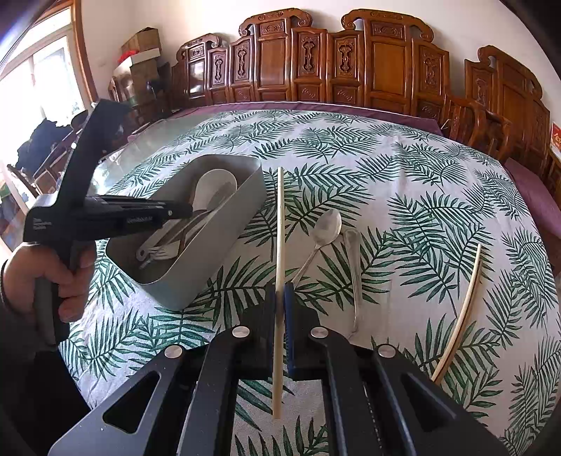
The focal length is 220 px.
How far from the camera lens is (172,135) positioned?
0.609 metres

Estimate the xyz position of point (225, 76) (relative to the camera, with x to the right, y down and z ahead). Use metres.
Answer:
(-0.387, -1.163, 1.219)

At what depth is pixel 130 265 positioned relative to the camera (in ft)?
0.746

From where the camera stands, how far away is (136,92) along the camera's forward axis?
4.073 ft

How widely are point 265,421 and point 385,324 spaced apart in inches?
5.07

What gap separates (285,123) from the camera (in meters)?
0.509

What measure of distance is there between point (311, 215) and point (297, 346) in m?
0.204

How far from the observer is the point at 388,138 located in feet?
1.346

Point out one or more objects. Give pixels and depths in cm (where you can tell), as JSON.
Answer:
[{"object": "bin", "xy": [210, 246], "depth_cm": 20.6}, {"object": "metal spoon", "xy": [328, 228], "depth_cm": 24.0}, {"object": "metal fork", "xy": [354, 267], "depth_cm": 20.7}, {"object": "pale chopstick", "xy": [279, 218]}]

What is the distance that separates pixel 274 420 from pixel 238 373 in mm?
106

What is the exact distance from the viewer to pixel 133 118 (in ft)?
4.177

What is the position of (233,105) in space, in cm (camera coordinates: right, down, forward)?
(-30.3, -87.4, 122.6)

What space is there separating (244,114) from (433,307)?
2.334 feet

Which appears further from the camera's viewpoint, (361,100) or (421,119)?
(361,100)

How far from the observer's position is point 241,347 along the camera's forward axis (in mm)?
73

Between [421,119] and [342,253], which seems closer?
[342,253]

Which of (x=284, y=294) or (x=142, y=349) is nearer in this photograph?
(x=284, y=294)

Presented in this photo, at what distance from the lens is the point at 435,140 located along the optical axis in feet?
1.343
